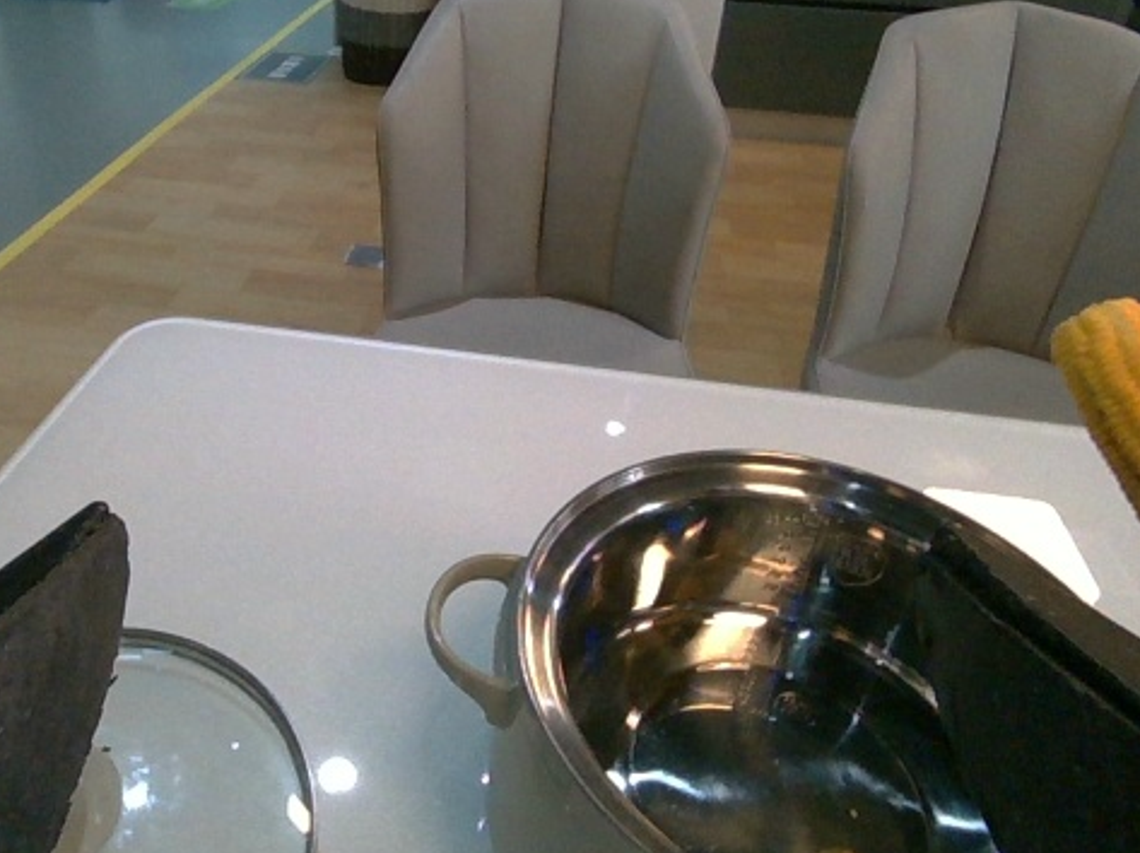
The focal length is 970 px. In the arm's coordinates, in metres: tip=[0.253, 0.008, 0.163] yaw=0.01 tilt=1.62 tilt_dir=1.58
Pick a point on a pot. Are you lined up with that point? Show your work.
Pot: pixel (557, 584)
Where the gripper would land if lowered vertically: below the image
Error right in the image ~ 0.051 m
Error up in the image ~ 0.229 m
Image right, in the arm's axes = (cos(yaw), sin(yaw)) = (cos(0.01), sin(0.01)) = (1.000, 0.010)
Image up, in the arm's axes = (-sin(yaw), cos(yaw)) = (-0.010, 1.000)
Move = error right * image right + error up * image up = 0.051 * (1.000, 0.010) + 0.229 * (-0.010, 1.000) = (0.049, 0.230) m
Goal = tip + move = (0.253, 0.008) + (0.049, 0.230) = (0.302, 0.238) m
Distance to move = sqrt(0.049**2 + 0.230**2) = 0.235 m
Lined up (within 0.02 m)? 0.235 >= 0.02, so no
